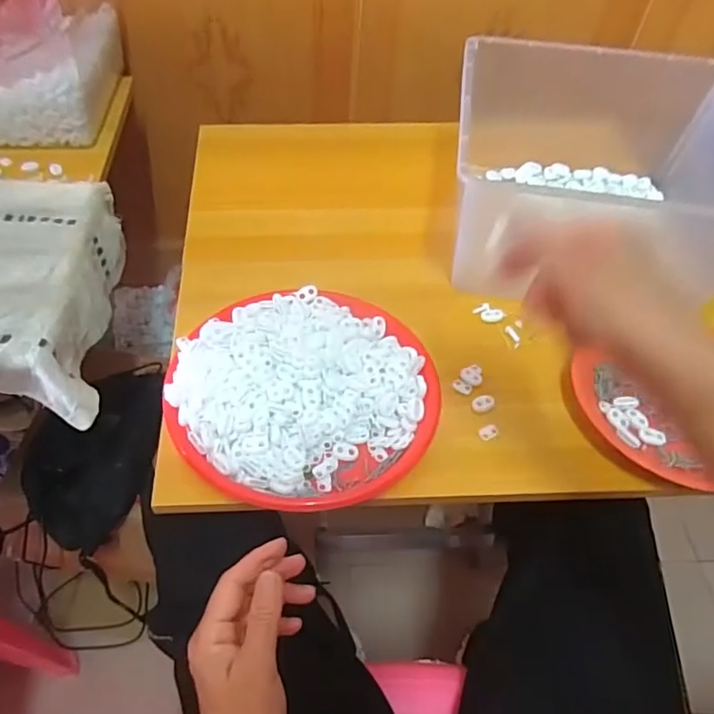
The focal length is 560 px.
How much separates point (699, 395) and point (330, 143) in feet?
2.011

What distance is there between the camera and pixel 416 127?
0.798 meters

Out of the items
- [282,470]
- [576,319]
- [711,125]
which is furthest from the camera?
[711,125]

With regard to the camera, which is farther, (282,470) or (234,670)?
(282,470)

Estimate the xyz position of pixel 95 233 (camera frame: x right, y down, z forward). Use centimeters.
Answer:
(-31.4, -14.4, 66.4)

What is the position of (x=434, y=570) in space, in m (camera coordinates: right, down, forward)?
(0.129, 0.362, 0.912)

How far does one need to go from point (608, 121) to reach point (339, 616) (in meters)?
0.752

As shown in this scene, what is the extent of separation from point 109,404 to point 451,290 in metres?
0.466

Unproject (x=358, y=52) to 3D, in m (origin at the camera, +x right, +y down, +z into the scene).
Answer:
(-0.002, -0.472, 0.947)

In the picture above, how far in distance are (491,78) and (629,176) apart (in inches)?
8.45

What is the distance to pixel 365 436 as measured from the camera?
489 mm

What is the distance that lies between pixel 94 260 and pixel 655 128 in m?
0.691

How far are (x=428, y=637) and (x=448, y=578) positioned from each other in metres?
0.110

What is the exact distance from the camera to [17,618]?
2.760 ft

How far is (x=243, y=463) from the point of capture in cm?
44.5

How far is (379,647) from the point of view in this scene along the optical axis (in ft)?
2.648

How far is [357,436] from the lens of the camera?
0.487m

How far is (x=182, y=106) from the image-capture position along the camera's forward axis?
0.993 meters

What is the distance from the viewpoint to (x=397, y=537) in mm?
955

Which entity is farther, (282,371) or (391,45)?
(391,45)

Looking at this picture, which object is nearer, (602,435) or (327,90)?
(602,435)

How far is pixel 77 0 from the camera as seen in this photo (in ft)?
2.667

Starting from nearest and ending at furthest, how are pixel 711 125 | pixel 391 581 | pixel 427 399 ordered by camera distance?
pixel 427 399, pixel 711 125, pixel 391 581
